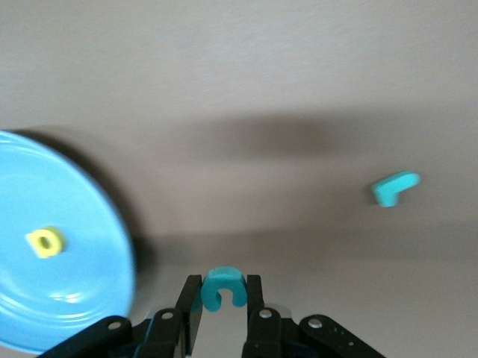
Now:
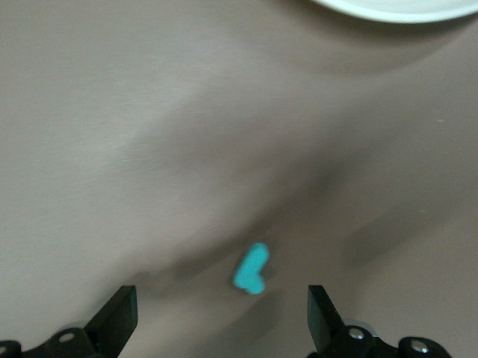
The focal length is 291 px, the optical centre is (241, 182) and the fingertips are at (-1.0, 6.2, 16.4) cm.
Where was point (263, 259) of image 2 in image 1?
[411, 183]
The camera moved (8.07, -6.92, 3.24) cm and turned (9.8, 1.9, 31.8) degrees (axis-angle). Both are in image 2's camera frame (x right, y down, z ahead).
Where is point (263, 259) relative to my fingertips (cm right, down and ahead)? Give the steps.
Match in image 1: (411, 183)
Lens distortion: small
With the camera's turn undone = (411, 183) rotated by (-9.8, -1.9, -31.8) degrees = (386, 145)
Disparity in x = 386 - 263 = 123 px
Pixels from centre = 386 - 241 = 145 px
Depth = (focal length * move right - pixels from centre * move ahead) / disparity = (291 * 8.07 - 145 * 3.24) / 123 = (2348.37 - 469.8) / 123 = 1878.57 / 123 = 15.3 cm
Right of the camera = (x - centre x) * depth / focal length = (263 - 241) * 15.3 / 291 = 1.2 cm
Down from the camera = (y - centre y) * depth / focal length = (259 - 182) * 15.3 / 291 = 4.0 cm
From the fingertips = (right, down, depth) - fingertips = (1.2, 4.0, 15.3) - (-1.0, 6.2, 16.4) = (2.2, -2.2, -1.1) cm
Would the fingertips close on that exact spot? no
